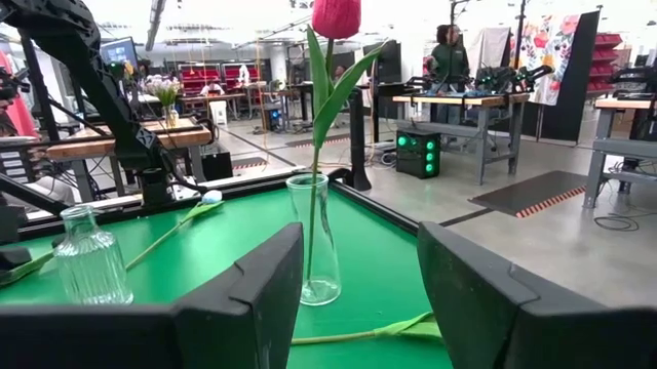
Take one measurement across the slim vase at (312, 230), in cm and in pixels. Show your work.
True size ~ 15.0 cm
Endpoints: (306, 175), (322, 305)
Size in pixels = sqrt((322 - 306)**2 + (305 - 175)**2) = 131 px
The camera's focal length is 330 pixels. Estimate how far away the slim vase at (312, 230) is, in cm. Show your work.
Depth = focal length * true size / size in pixels = 330 * 15.0 / 131 = 37.8 cm
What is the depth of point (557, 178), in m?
3.291
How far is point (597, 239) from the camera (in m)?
2.123
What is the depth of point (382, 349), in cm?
31.0
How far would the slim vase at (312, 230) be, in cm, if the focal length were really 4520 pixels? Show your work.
Depth = focal length * true size / size in pixels = 4520 * 15.0 / 131 = 517.6 cm
